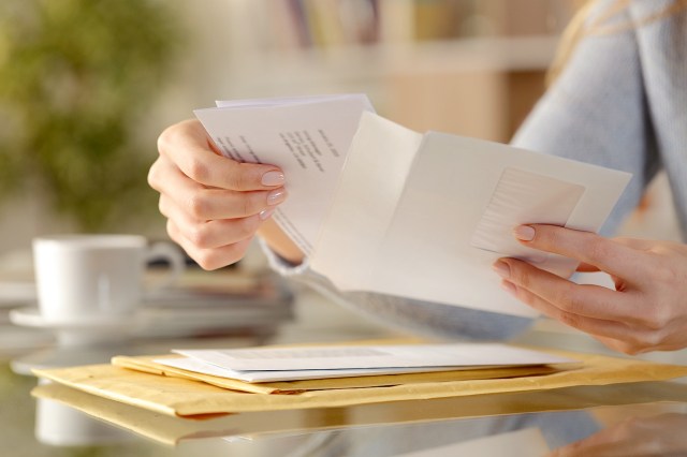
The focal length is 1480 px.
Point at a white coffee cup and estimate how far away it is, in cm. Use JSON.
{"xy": [97, 275], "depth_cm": 115.8}
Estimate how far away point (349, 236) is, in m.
0.964
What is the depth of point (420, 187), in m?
0.891
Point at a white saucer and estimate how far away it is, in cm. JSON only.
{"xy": [73, 325], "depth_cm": 112.9}
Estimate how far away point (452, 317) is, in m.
1.121
